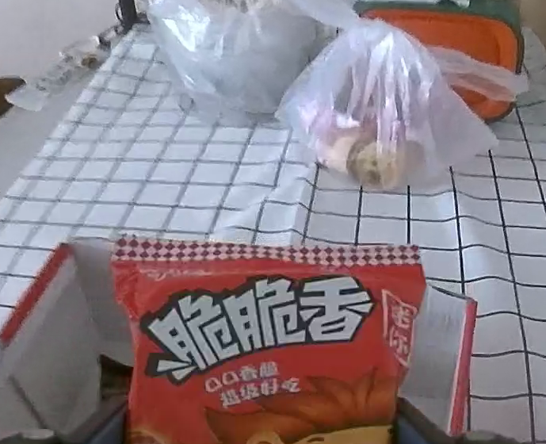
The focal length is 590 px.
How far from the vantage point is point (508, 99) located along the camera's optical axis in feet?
1.80

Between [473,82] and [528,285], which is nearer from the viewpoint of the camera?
[528,285]

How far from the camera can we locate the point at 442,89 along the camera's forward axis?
492mm

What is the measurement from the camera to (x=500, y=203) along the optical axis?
21.36 inches

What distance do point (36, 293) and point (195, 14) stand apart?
0.40 metres

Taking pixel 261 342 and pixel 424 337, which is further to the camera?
pixel 424 337

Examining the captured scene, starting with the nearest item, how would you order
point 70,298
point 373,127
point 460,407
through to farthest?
point 460,407
point 70,298
point 373,127

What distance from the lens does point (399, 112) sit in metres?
0.52

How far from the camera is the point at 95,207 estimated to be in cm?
59.4

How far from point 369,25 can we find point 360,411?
0.45 m

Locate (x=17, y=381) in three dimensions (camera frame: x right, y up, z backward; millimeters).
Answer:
(-163, -99, -342)

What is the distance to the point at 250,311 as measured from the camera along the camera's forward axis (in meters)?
0.13

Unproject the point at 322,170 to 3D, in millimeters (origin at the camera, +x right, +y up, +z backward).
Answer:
(50, 53, -603)

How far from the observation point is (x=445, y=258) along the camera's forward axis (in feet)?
1.62

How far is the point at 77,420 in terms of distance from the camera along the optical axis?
0.40 m

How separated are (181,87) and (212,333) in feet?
2.03

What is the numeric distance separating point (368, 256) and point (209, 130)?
56.5 cm

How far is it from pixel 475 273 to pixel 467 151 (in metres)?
0.12

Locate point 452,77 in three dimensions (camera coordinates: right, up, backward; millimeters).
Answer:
(165, 136, -520)

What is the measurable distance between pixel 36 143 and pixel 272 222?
0.36m

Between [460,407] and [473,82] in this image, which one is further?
[473,82]

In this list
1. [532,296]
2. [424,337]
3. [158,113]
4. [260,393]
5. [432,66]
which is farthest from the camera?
[158,113]

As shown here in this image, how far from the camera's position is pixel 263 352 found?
0.424ft
